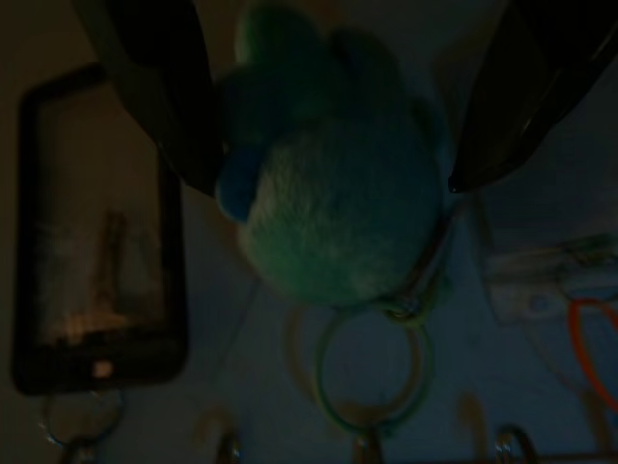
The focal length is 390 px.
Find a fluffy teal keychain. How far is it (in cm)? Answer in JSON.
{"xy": [329, 184], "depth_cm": 8.5}
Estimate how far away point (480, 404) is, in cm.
12.0
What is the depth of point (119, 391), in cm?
15.0
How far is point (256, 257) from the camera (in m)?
0.10
